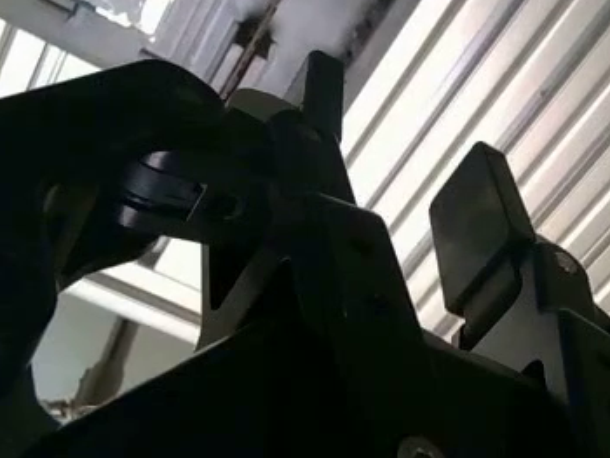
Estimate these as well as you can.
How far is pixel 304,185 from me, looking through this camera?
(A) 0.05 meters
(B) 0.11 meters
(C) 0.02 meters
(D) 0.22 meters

(B)

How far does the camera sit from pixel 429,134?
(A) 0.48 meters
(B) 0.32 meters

(B)

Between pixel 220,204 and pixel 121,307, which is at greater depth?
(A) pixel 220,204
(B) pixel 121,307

(B)

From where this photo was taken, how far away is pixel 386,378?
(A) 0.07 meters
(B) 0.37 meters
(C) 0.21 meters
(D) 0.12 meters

(A)

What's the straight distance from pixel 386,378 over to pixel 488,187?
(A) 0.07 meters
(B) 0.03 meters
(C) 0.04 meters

(A)

